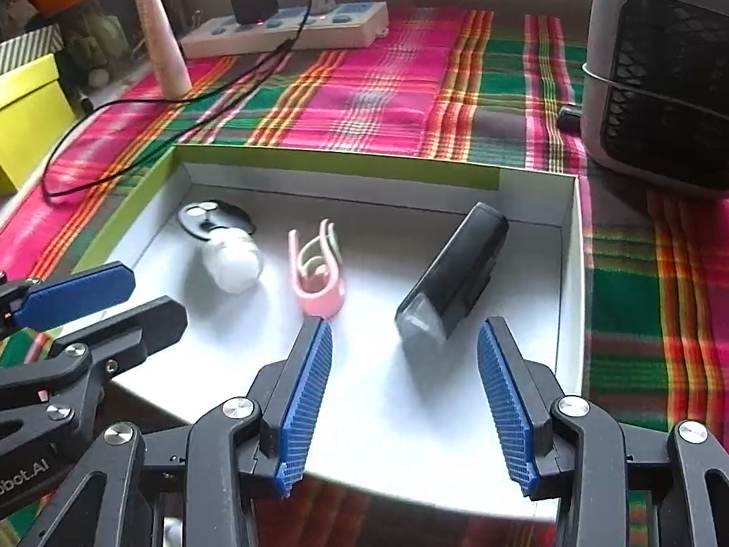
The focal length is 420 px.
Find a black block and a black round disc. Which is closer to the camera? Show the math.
Black block: at (458, 271), depth ~ 16.3 cm
Black round disc: at (215, 217), depth ~ 21.1 cm
Depths: 16.3 < 21.1
Answer: black block
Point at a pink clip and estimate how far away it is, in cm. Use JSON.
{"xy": [318, 274], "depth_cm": 18.1}
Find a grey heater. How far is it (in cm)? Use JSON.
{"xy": [684, 71], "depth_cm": 15.9}
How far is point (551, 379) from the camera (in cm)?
8.8
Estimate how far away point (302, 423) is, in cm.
8.2
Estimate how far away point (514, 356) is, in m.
0.097
